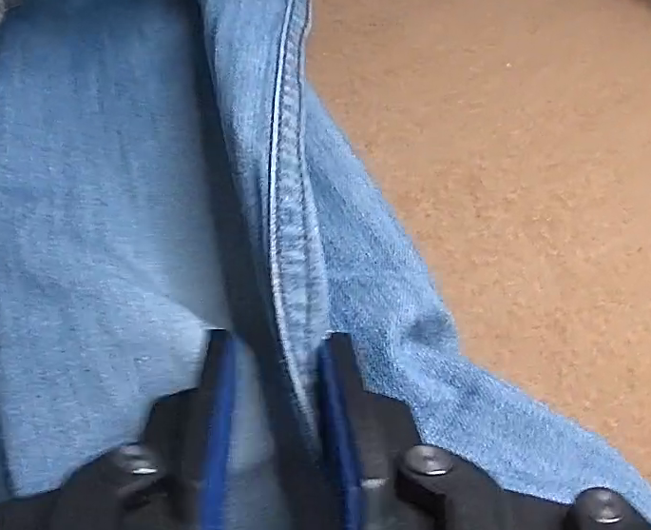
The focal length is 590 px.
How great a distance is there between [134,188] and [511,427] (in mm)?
133

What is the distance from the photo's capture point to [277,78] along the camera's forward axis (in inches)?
6.92

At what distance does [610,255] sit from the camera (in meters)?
0.17

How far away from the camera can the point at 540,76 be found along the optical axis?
208mm

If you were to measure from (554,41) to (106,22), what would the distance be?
195 mm

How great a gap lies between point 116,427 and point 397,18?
19.5 cm

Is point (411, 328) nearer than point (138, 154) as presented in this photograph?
Yes

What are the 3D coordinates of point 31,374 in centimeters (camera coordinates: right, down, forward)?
(-7.6, 3.1, 14.0)

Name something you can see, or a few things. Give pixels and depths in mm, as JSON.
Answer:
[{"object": "pants", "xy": [90, 153], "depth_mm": 190}]

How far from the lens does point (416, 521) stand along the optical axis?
0.241 feet

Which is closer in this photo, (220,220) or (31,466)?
(31,466)

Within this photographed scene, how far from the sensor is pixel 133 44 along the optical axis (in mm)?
223

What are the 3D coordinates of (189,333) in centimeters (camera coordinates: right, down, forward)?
(-3.5, 1.8, 14.8)

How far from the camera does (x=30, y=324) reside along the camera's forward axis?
0.488 ft

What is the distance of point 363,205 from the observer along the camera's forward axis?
15.3 centimetres

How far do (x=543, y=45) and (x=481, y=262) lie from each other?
10.4 centimetres

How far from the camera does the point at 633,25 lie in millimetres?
214

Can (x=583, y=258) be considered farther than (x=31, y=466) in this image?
Yes
